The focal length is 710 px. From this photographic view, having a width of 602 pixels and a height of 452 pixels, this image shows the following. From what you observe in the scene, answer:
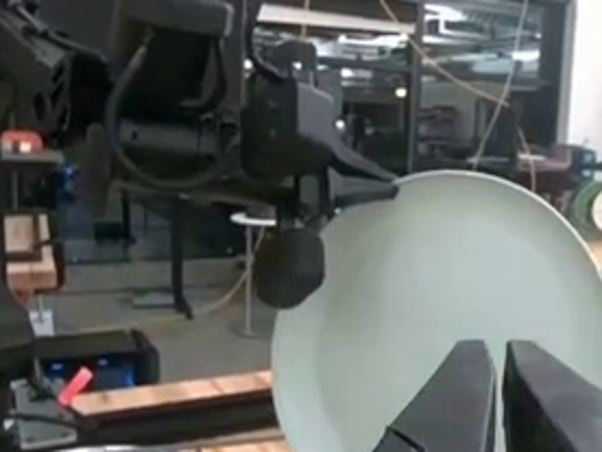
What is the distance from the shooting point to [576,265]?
466 millimetres

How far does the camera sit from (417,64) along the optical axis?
4.940 metres

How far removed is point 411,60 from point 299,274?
4.682m

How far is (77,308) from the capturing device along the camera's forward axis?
14.569ft

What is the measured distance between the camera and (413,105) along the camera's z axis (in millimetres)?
4960

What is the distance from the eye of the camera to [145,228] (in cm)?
509.5

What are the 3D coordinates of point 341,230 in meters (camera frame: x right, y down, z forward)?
(0.032, 0.003, 0.526)

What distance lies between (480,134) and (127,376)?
339.9 centimetres

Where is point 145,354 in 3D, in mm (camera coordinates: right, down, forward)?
(-469, 402, 2334)

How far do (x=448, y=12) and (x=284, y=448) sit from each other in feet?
15.135

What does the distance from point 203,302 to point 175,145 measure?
4.233 meters

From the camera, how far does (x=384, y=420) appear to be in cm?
48.1

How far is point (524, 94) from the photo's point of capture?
4958 millimetres

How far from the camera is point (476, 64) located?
4.948 meters

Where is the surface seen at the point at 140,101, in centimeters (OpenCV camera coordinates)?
(-9.2, -7.4, 45.2)

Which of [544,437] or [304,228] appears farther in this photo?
[304,228]

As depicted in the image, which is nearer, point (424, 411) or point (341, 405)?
point (424, 411)

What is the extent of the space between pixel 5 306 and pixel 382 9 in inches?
178.31

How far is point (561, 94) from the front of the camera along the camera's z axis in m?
4.948

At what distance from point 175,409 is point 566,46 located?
4.807 meters

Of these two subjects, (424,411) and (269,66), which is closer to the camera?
(424,411)
